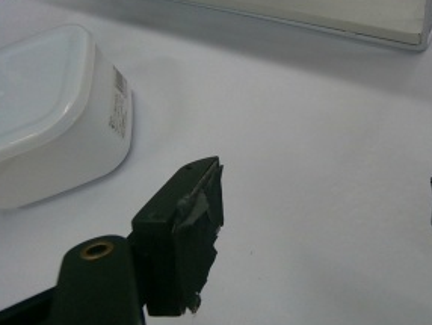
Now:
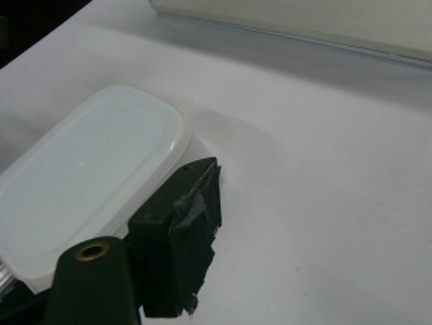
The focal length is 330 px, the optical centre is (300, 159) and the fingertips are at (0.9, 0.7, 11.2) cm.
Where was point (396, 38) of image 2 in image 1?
[351, 15]
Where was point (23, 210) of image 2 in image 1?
out of view
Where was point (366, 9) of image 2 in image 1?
out of view
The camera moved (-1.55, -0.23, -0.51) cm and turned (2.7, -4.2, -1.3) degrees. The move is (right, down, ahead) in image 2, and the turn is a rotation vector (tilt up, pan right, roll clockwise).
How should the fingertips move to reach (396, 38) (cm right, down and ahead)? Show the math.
Match in image 1: (351, 15)
Lens distortion: small
Without the rotation = (351, 15) rotated by (-2.7, 4.2, 1.3) degrees = (378, 33)
Shift in x = 378 - 396 = -18 px
Pixels from centre = 378 - 300 = 78 px
Depth = (focal length * move right - pixels from centre * move ahead) / shift = (330 * (-1.55) - 78 * (-0.51)) / (-18) = (-511.5 - (-39.78)) / (-18) = -471.72 / (-18) = 26.2 cm
Right of the camera = (x - centre x) * depth / focal length = (396 - 300) * 26.2 / 330 = 7.6 cm
Down from the camera = (y - centre y) * depth / focal length = (38 - 159) * 26.2 / 330 = -9.6 cm
From the fingertips = (right, down, depth) - fingertips = (7.6, -9.6, 26.2) - (0.9, 0.7, 11.2) = (6.7, -10.3, 15.0) cm
Would closing now pinch that exact spot? no
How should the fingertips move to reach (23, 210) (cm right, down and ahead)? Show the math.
Match in image 1: out of view, so can't triangulate
Depth by eye: about 19.8 cm
Right of the camera: about -16.8 cm
Down from the camera: about 3.1 cm
From the fingertips = (right, down, depth) - fingertips = (-16.8, 3.1, 19.8) - (0.9, 0.7, 11.2) = (-17.7, 2.4, 8.6) cm
Would closing now pinch that exact spot? no
